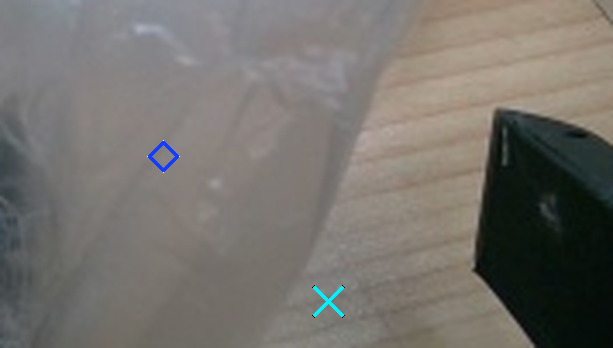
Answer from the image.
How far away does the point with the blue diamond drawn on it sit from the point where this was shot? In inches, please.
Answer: about 4.2 in
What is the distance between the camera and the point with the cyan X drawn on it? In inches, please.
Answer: about 4.7 in
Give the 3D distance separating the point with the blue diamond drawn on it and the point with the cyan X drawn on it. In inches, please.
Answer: about 1.4 in
